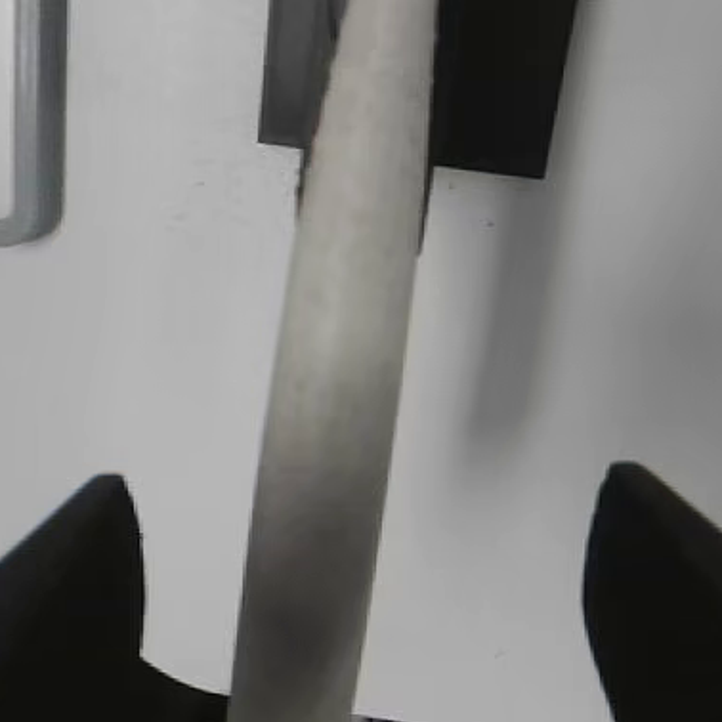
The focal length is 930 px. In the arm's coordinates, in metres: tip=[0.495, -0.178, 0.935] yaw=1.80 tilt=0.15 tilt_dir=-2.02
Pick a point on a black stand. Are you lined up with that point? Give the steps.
Black stand: pixel (507, 42)
Spot straight below the gripper: (372, 517)
Gap right in the picture: about 0.020 m
Gap up in the picture: about 0.060 m
Picture right, in the arm's axes = (cos(yaw), sin(yaw)) = (cos(1.80), sin(1.80)) = (-0.227, 0.974)
Picture up, in the arm's axes = (-sin(yaw), cos(yaw)) = (-0.974, -0.227)
Move = gap right * picture right + gap up * picture up = 0.020 * (-0.227, 0.974) + 0.060 * (-0.974, -0.227) = (-0.063, 0.006) m
Goal = tip + move = (0.495, -0.178) + (-0.063, 0.006) = (0.432, -0.172) m
Length of the move = sqrt((-0.063)^2 + 0.006^2) = 0.063 m
Lined up (within 0.02 m)? 0.063 >= 0.02, so no
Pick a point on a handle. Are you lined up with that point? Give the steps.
Handle: pixel (335, 369)
Spot straight below the gripper: (372, 517)
Gap right in the picture: about -0.005 m
Gap up in the picture: about 0.021 m
Picture right, in the arm's axes = (cos(yaw), sin(yaw)) = (cos(1.80), sin(1.80)) = (-0.227, 0.974)
Picture up, in the arm's axes = (-sin(yaw), cos(yaw)) = (-0.974, -0.227)
Move = gap right * picture right + gap up * picture up = -0.005 * (-0.227, 0.974) + 0.021 * (-0.974, -0.227) = (-0.019, -0.010) m
Goal = tip + move = (0.495, -0.178) + (-0.019, -0.010) = (0.476, -0.188) m
Length of the move = sqrt((-0.019)^2 + (-0.010)^2) = 0.021 m
Lined up (within 0.02 m)? 0.021 >= 0.02, so no
